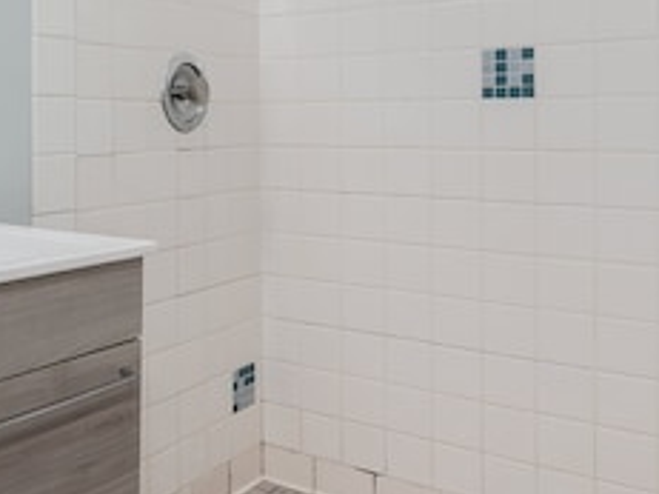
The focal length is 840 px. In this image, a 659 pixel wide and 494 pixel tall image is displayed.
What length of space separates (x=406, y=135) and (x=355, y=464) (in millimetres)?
879

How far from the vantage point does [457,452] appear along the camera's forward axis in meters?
2.25

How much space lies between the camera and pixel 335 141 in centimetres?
230

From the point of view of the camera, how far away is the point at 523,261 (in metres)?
2.14

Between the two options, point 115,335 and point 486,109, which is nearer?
point 115,335

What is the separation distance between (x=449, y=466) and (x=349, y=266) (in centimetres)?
54

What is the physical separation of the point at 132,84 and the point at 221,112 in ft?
1.19

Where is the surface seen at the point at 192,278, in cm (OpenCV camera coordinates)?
(-36, 8, 214)

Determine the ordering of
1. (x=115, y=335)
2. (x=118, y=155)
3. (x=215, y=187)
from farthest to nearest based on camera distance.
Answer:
(x=215, y=187), (x=118, y=155), (x=115, y=335)

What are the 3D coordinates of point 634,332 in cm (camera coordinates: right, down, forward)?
(64, 17, 206)

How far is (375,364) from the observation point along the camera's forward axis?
7.62ft

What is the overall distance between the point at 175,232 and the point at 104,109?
39 cm

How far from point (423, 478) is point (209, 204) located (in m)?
0.87

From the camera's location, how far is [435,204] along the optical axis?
2207 mm

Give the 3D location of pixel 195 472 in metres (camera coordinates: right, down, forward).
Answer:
(-0.36, 0.57, 2.19)

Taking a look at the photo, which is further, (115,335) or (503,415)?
(503,415)

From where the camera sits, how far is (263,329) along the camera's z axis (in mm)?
2461

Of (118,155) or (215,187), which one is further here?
(215,187)

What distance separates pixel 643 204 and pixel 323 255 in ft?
2.54

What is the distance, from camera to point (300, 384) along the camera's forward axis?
2.42m

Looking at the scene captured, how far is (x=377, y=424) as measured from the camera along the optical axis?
234cm

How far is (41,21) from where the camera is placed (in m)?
1.64

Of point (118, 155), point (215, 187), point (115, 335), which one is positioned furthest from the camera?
point (215, 187)
